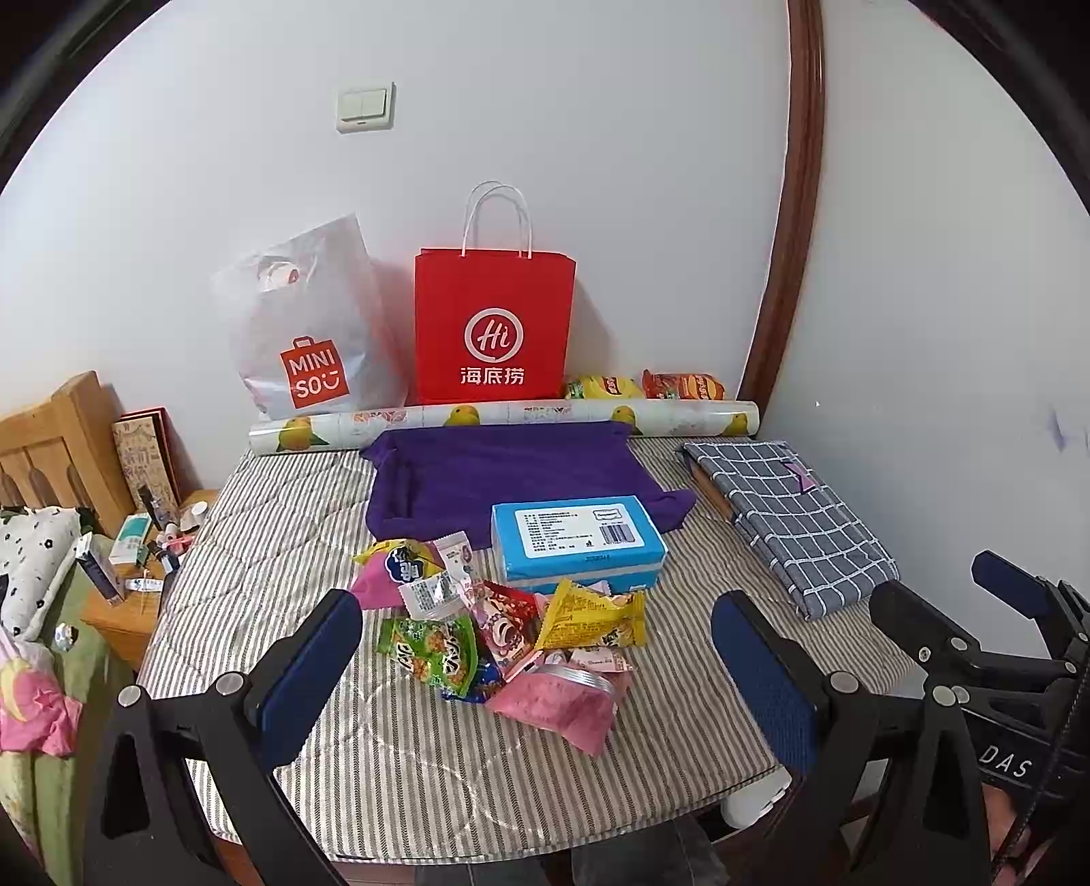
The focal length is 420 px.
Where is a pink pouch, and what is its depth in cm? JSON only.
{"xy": [559, 709], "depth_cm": 26.0}
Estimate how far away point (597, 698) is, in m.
0.264
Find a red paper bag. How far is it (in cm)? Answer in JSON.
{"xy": [494, 328], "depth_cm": 57.7}
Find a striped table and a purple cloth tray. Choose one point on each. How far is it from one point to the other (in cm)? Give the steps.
Striped table: pixel (287, 518), depth ≈ 44.4 cm
Purple cloth tray: pixel (505, 478), depth ≈ 54.8 cm
Difference in the image plane ≈ 26.8 cm
Depth difference = 54.8 − 44.4 = 10.4 cm
Distance = √(difference in the image plane² + depth difference²) = √(26.8² + 10.4²) = 28.7 cm
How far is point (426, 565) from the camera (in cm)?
35.4
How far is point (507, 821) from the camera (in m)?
0.214
